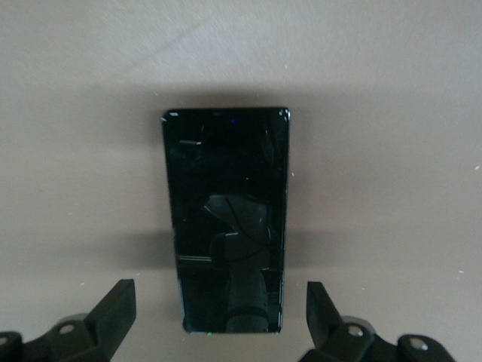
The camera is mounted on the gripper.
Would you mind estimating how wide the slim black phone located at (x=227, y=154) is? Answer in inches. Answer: 2.7 inches
